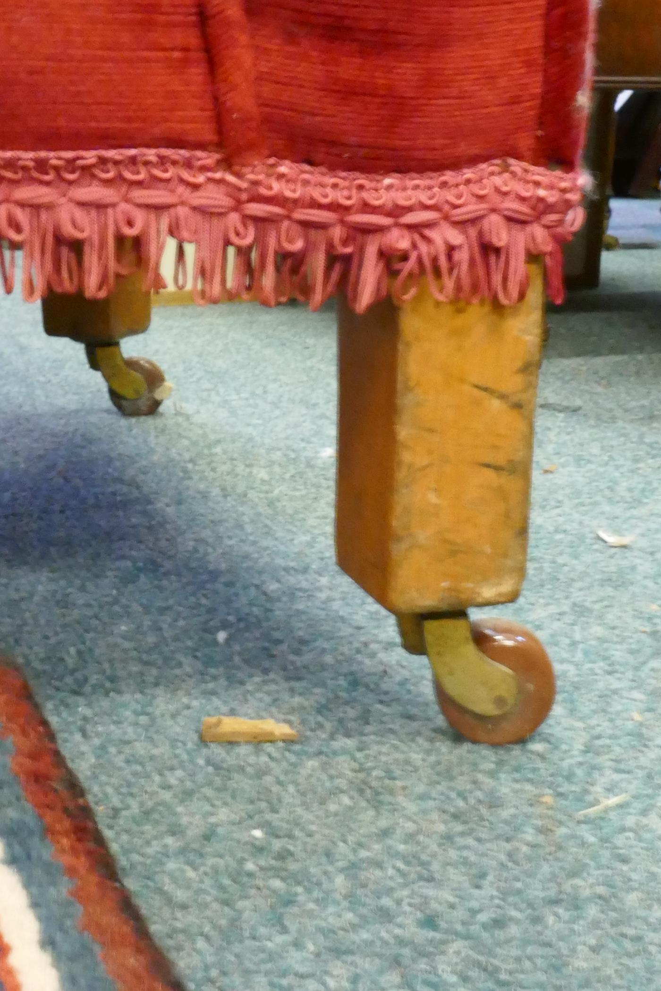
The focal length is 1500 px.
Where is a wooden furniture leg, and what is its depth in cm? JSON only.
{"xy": [447, 491], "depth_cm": 38.4}
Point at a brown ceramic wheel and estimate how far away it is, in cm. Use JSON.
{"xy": [529, 680], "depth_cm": 41.0}
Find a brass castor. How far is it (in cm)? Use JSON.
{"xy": [485, 674], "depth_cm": 40.6}
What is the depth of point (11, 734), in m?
0.364
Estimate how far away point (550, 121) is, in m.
0.359
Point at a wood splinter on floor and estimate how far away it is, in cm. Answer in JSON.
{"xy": [245, 730], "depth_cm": 41.5}
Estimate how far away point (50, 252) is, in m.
0.345
